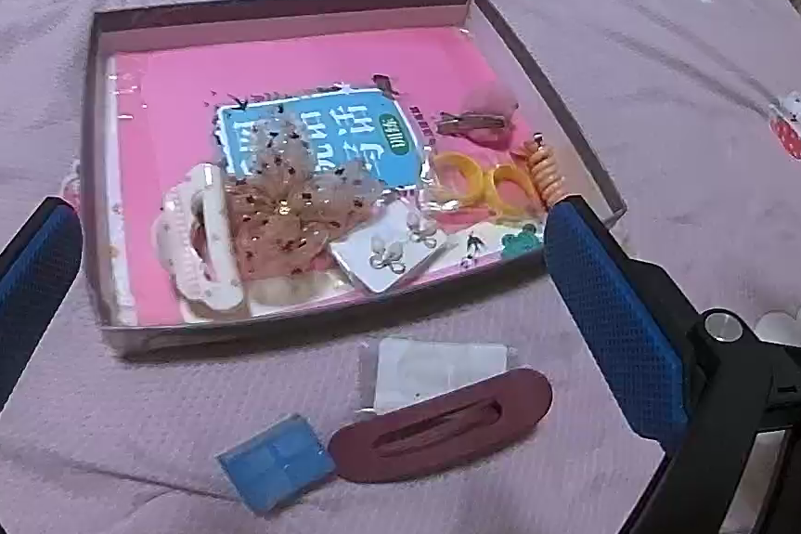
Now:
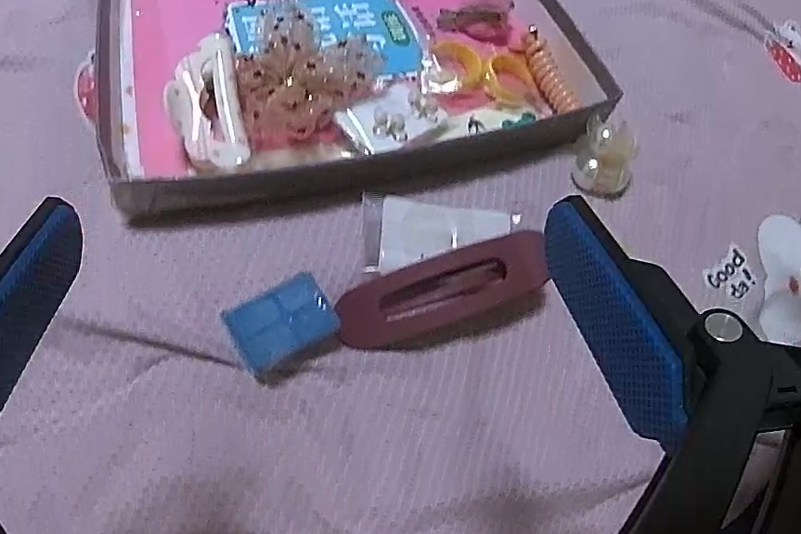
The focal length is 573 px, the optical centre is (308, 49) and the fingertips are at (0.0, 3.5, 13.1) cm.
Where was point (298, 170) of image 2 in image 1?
[292, 315]
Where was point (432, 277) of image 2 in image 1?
[427, 418]
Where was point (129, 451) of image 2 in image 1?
out of view
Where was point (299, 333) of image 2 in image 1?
[295, 478]
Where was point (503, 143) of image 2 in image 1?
[503, 270]
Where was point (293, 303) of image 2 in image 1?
[288, 450]
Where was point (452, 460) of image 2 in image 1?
out of view
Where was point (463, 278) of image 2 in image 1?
[459, 417]
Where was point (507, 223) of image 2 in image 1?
[504, 357]
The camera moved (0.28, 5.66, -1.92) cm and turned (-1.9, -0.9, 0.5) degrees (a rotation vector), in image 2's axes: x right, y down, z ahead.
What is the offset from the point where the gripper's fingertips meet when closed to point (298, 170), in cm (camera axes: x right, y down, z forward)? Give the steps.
Match in image 1: (292, 315)
Lens distortion: too large to triangulate
Depth ≈ 26.4 cm
Right of the camera = (x - centre x) × depth / focal length = (298 - 308) × 26.4 / 573 = -0.5 cm
Down from the camera = (y - centre y) × depth / focal length = (170 - 49) × 26.4 / 573 = 5.6 cm
Offset = (right, down, depth) - fingertips = (-0.5, 5.6, 26.4) - (0.0, 3.5, 13.1) = (-0.5, 2.1, 13.3) cm
Is that point where the fingertips would close? no
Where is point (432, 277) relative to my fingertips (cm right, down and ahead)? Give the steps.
Match in image 1: (427, 418)
Lens distortion: too large to triangulate
Depth ≈ 23.8 cm
Right of the camera ≈ 5.6 cm
Down from the camera ≈ 10.2 cm
Offset = (right, down, depth) - fingertips = (5.6, 10.2, 23.8) - (0.0, 3.5, 13.1) = (5.6, 6.7, 10.7) cm
Is that point where the fingertips would close? no
